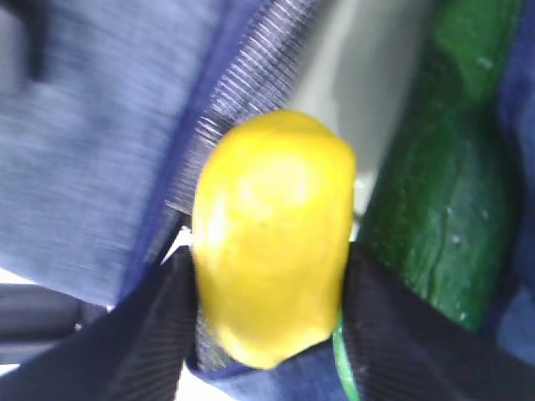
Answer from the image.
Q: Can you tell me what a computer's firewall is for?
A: Blocking unwanted network traffic
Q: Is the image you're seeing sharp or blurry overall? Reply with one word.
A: Blurry
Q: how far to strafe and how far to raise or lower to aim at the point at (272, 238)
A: 0.002 m to the right and 0.018 m up, roughly.
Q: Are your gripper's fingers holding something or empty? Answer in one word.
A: Holding
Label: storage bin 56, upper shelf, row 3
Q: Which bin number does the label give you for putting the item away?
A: Bin 56
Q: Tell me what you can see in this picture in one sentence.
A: A rounded yellow object is between two dark gripper fingertips, above a blurry background of blue fabric and a shiny dark green item.
